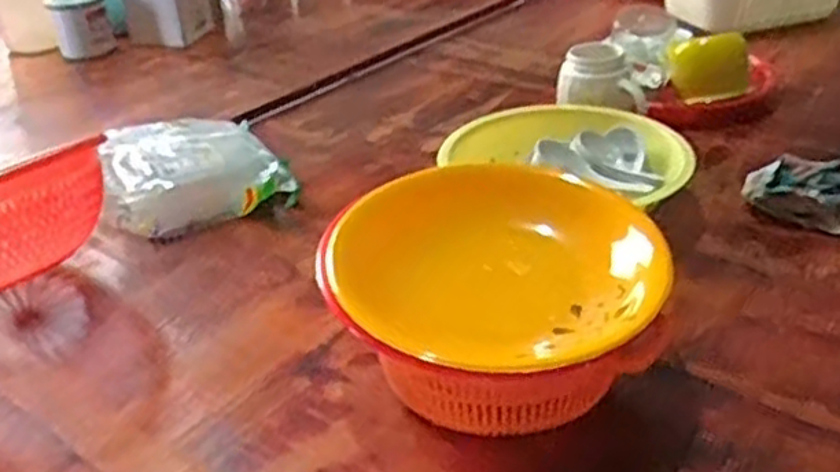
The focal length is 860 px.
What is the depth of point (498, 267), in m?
0.60
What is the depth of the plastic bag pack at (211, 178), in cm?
99.2
